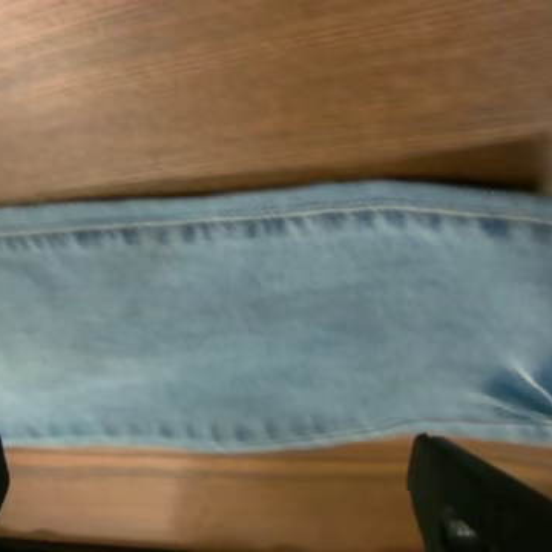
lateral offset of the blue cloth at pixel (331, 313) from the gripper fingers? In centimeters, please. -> Right 5.6 centimeters.
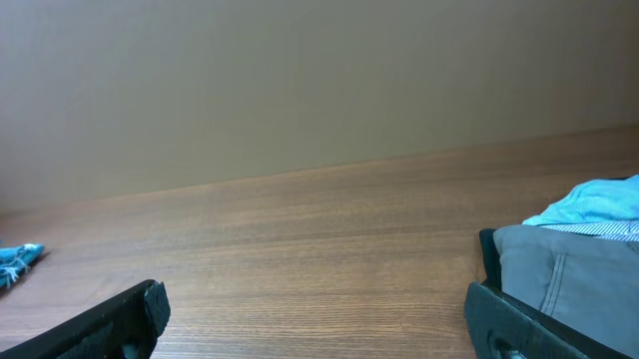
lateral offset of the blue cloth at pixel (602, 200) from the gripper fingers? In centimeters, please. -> Right 30.6 centimeters.
